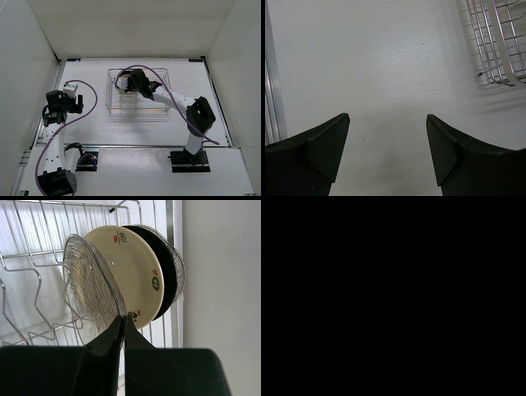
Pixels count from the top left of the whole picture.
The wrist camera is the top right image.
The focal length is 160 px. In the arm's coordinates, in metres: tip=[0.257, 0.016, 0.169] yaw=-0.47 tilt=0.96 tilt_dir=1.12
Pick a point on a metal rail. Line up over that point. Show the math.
Metal rail: pixel (271, 81)
Where the gripper would land: (393, 114)
Error right in the image ~ -0.263 m
Error up in the image ~ 0.069 m
Image right, in the arm's axes = (cos(yaw), sin(yaw)) = (cos(-0.47), sin(-0.47)) = (0.892, -0.453)
Image up, in the arm's axes = (-sin(yaw), cos(yaw)) = (0.453, 0.892)
Move = error right * image right + error up * image up = -0.263 * (0.892, -0.453) + 0.069 * (0.453, 0.892) = (-0.203, 0.181) m
New position = tip + move = (0.257, 0.016) + (-0.203, 0.181) = (0.054, 0.197) m
Distance to move = sqrt((-0.203)**2 + 0.181**2) = 0.272 m
Already lined up (within 0.02 m)? 0.272 >= 0.02, so no
